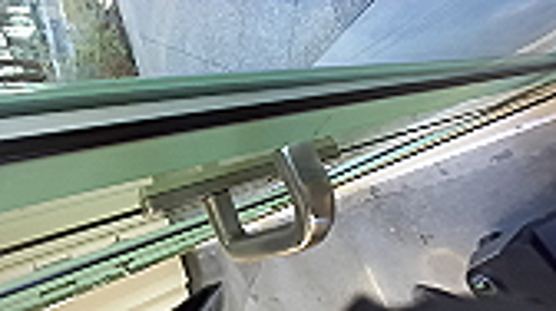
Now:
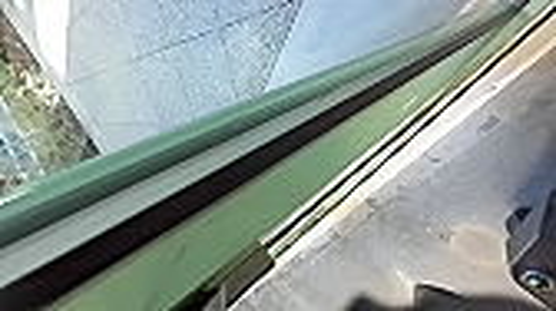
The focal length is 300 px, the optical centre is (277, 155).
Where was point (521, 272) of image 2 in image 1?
[474, 275]
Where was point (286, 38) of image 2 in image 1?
[355, 19]
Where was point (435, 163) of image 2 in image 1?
[442, 175]
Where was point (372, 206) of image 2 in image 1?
[373, 194]
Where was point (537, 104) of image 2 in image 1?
[549, 152]
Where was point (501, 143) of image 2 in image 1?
[505, 176]
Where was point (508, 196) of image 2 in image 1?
[491, 221]
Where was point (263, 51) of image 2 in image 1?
[329, 24]
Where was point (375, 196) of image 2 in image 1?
[379, 187]
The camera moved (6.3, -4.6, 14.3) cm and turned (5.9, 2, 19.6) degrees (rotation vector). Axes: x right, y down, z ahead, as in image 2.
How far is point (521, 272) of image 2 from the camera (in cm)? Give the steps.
Same point in image 1: (474, 275)
Lens distortion: small
Without the rotation = (474, 275) rotated by (-5.9, -2, -19.6) degrees = (500, 235)
Parallax in y = 235 - 272 = -37 px
Pixels from centre = 235 - 155 = 80 px
Depth = (focal length * move down - pixels from centre * move ahead) / parallax = (300 * (-4.6) - 80 * 14.3) / (-37) = (-1380 - 1144) / (-37) = -2524 / (-37) = 68.2 cm
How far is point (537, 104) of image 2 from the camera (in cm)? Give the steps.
Same point in image 1: (549, 152)
Lens distortion: small
Without the rotation = (549, 152) rotated by (-5.9, -2, -19.6) degrees = (517, 96)
Parallax in x = 517 - 537 = -20 px
Pixels from centre = 517 - 277 = 240 px
Depth = (focal length * move right - pixels from centre * move ahead) / parallax = (300 * 6.3 - 240 * 14.3) / (-20) = (1890 - 3432) / (-20) = -1542 / (-20) = 77.1 cm
